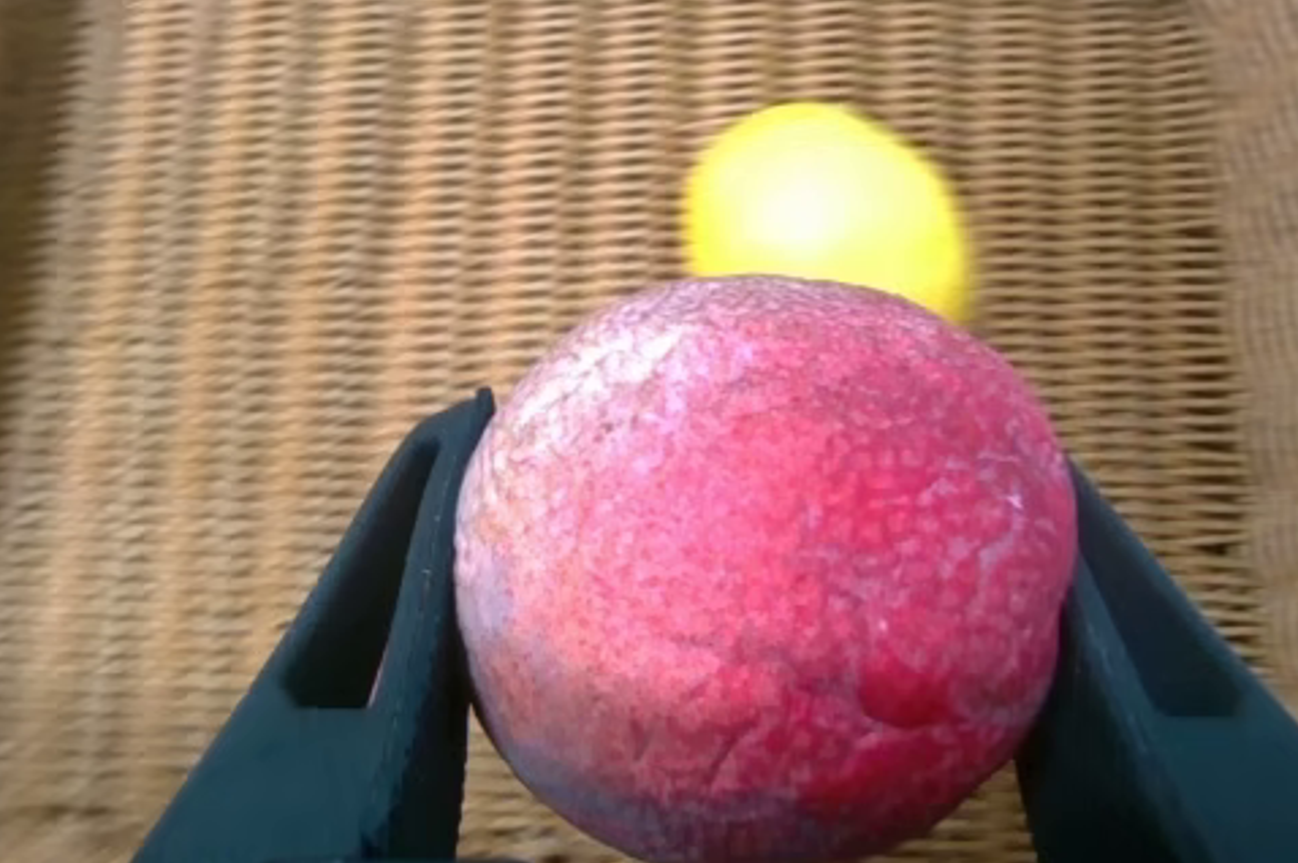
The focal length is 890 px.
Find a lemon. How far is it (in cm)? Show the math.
Location: (818, 204)
Endpoints: (691, 176), (961, 224)
Apparent size = √((961 - 691)² + (224 - 176)²) = 274 px
Real size ≈ 6.8 cm
Depth = focal length × real size / apparent size = 890 × 6.8 / 274 = 22.1 cm
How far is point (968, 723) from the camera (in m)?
0.085
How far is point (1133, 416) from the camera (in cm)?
26.2
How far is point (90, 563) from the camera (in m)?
0.241
